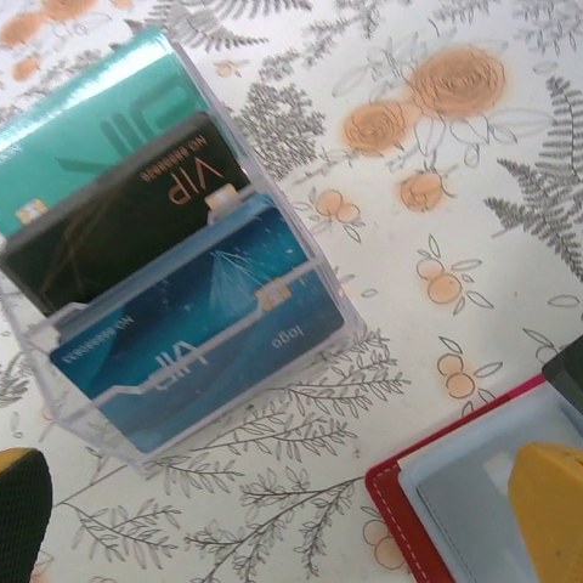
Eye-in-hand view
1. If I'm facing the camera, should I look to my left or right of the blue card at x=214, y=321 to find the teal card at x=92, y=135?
Right.
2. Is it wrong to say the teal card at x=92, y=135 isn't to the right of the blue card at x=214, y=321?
No.
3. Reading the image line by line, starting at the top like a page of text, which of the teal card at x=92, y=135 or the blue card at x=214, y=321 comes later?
The blue card.
